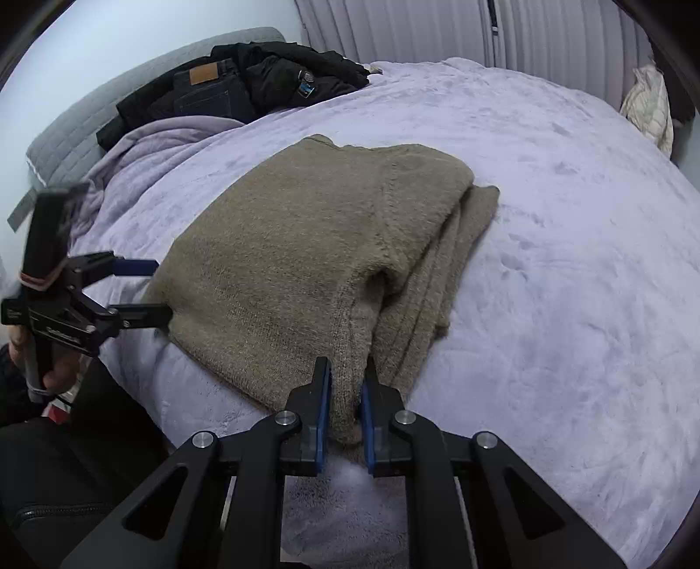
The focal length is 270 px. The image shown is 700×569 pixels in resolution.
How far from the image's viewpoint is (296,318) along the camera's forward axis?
0.457 ft

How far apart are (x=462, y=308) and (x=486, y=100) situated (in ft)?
1.97

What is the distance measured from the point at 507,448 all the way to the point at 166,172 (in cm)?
76.9

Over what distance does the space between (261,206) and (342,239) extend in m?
0.08

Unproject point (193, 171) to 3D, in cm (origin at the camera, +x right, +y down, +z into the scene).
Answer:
(-31.2, -26.4, 45.4)

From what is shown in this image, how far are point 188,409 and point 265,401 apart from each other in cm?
6.6

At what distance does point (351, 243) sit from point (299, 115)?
23.91 inches

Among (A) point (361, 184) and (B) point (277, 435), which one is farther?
(A) point (361, 184)

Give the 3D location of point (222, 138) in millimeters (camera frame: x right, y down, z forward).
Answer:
(-323, -431, 577)

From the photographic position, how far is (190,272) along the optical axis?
175mm

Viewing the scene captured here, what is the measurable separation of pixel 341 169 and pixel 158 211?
0.36 meters

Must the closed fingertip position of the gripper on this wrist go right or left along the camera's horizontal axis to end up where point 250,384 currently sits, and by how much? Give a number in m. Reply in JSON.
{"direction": "left", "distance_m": 0.053}

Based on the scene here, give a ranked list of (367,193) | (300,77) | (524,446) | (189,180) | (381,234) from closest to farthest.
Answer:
(524,446), (381,234), (367,193), (189,180), (300,77)

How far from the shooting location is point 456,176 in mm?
175

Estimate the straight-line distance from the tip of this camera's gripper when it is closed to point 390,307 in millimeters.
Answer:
40

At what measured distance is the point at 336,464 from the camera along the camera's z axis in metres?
0.11

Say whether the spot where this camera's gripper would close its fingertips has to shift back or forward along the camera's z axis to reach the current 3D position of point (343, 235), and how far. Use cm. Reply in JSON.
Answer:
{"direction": "forward", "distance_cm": 2.3}

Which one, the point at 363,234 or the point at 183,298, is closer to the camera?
the point at 363,234

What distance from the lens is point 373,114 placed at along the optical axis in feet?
1.39

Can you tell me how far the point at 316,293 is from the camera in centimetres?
14.0

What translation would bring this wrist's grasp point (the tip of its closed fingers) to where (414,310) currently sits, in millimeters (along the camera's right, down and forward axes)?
(35, -30, 4)

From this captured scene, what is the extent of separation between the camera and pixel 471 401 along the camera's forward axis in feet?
0.37

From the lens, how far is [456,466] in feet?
0.20

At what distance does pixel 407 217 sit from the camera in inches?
5.89

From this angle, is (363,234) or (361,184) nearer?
(363,234)

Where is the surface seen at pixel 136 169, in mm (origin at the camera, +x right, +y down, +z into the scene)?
(-551, -346, 499)

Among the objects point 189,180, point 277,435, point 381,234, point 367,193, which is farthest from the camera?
point 189,180
